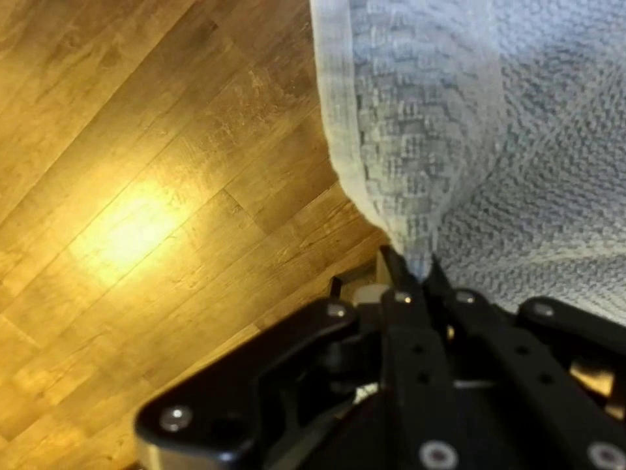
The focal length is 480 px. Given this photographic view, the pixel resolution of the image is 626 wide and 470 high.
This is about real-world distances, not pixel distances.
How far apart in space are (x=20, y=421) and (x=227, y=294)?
0.738 metres

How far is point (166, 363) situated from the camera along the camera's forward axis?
113.7cm

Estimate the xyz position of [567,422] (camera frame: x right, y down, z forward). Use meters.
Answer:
(0.040, 0.029, 0.074)

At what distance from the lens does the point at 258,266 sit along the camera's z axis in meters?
1.004

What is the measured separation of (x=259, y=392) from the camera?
0.094m

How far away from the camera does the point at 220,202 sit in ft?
3.120

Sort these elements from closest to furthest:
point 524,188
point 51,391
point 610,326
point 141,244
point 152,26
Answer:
point 610,326 → point 524,188 → point 152,26 → point 141,244 → point 51,391

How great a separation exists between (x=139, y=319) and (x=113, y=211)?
0.263 meters

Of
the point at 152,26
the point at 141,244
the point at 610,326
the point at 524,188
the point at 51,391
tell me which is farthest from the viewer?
the point at 51,391

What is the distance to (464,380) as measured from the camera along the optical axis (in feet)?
0.334

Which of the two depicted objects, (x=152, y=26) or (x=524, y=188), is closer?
(x=524, y=188)

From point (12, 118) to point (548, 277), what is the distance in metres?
1.014

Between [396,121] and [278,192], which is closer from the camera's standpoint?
[396,121]

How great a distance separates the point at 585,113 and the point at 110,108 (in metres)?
0.878

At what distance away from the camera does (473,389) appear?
9.5 centimetres

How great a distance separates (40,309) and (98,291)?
16.3cm

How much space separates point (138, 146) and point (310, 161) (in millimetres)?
327

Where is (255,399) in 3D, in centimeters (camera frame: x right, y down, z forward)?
(-1.1, 3.2, 9.2)

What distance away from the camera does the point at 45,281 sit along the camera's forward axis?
1.076 m

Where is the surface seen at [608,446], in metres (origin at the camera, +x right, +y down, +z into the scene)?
(0.043, 0.031, 0.069)

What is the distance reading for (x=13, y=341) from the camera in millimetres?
1169

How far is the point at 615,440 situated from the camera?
0.230 ft

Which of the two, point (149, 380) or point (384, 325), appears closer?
point (384, 325)
